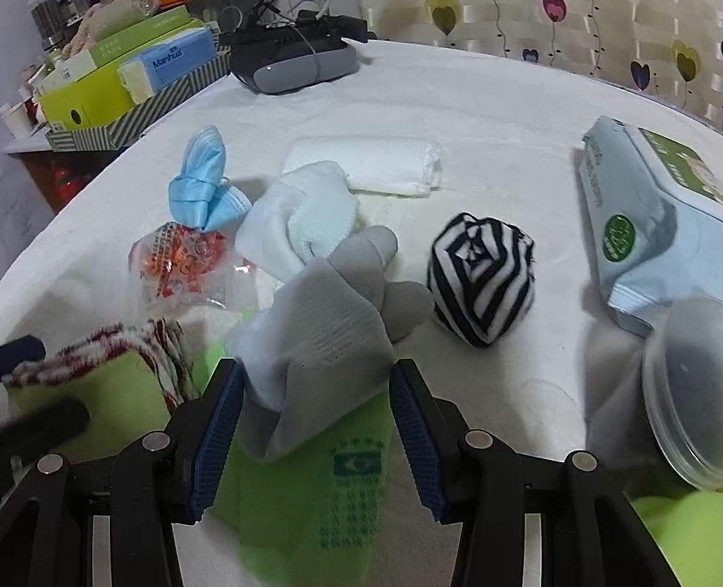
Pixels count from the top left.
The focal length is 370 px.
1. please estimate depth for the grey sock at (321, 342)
11 cm
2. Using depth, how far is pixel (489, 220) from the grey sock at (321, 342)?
10 cm
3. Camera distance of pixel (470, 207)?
22 cm
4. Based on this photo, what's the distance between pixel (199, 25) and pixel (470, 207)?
57 cm
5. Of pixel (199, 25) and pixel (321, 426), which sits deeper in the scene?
pixel (199, 25)
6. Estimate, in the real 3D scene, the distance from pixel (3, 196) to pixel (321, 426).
111 cm
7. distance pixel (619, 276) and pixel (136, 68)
54 cm
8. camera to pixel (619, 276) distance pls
15 cm
